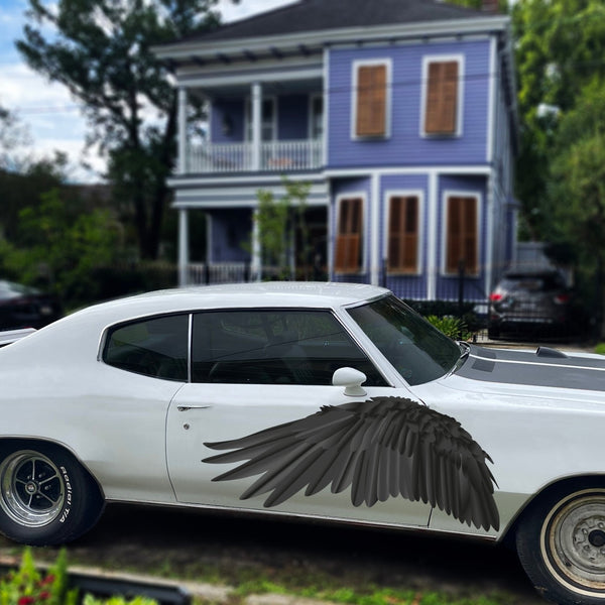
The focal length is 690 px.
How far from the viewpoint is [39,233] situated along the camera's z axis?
68.7ft

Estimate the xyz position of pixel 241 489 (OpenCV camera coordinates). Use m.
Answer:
(-0.33, 1.02, 3.78)

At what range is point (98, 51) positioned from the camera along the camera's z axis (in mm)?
26719

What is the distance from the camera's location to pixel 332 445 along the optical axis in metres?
3.64

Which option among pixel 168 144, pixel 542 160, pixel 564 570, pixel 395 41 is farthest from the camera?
pixel 542 160

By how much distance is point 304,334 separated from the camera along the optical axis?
396 centimetres

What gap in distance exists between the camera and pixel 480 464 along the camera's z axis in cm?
346

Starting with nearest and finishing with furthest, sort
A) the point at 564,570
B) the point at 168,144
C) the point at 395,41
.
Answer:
the point at 564,570 < the point at 395,41 < the point at 168,144

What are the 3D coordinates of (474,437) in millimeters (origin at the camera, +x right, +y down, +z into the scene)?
(861, 674, 3475)

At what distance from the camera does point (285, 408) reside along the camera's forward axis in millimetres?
3699

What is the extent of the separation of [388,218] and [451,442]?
1495 cm

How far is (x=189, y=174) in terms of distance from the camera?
67.3 ft

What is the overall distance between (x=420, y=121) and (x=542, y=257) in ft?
39.6

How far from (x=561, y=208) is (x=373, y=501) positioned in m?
14.5

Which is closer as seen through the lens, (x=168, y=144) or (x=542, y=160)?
(x=168, y=144)

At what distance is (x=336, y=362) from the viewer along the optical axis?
12.6ft

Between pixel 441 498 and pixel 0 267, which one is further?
pixel 0 267

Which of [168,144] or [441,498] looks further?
[168,144]

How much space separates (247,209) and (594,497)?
774 inches

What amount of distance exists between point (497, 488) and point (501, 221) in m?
21.1

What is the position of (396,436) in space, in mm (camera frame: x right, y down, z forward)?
(485, 687, 3566)

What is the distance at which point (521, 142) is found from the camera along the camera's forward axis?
113 feet

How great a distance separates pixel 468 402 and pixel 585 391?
60cm
